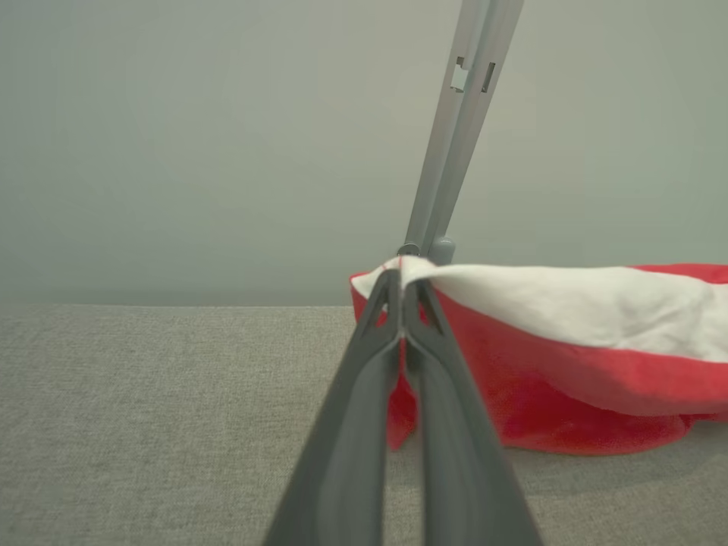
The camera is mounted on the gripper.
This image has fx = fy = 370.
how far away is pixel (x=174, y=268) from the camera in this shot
55 centimetres
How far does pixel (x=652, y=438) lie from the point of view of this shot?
21 centimetres
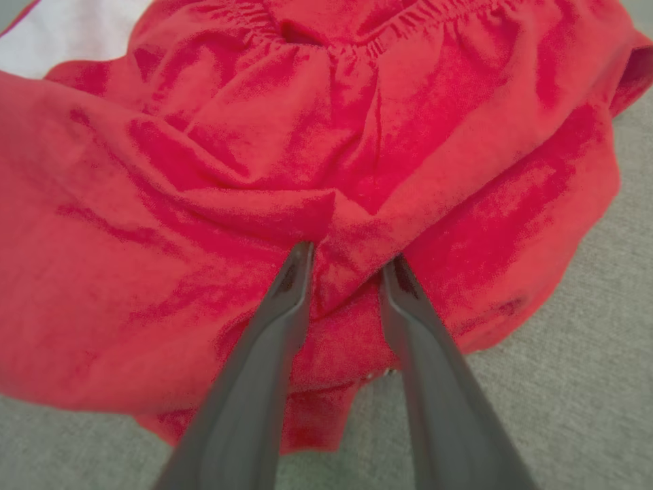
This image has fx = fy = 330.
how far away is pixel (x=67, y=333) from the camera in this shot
11 centimetres
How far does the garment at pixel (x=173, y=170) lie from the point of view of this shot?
12 centimetres
